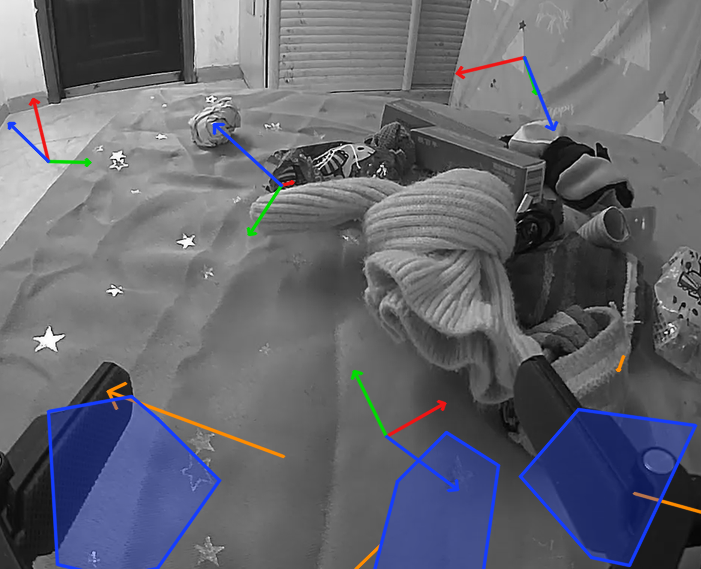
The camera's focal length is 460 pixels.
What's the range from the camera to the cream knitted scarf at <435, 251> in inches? around 6.3 inches
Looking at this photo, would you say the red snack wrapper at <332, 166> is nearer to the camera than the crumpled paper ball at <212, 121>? yes
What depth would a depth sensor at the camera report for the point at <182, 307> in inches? around 7.4 inches
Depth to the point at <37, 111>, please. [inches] around 79.7 inches
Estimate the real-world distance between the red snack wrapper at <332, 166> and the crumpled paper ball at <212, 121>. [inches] around 4.1 inches
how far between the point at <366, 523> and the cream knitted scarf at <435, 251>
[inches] around 3.7 inches
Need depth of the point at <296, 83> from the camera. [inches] around 80.8 inches
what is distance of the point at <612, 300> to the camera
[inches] around 7.3 inches
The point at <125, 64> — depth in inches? around 86.7 inches
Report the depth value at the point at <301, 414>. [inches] around 6.2 inches
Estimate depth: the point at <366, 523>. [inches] around 5.2 inches
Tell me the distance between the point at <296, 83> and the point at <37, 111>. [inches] around 59.8 inches
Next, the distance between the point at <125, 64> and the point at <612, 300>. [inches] around 108.9 inches
